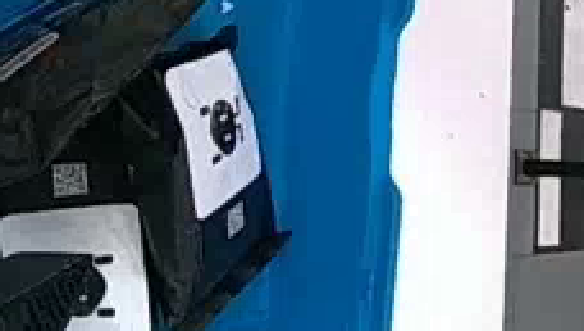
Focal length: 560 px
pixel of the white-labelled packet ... <119, 239>
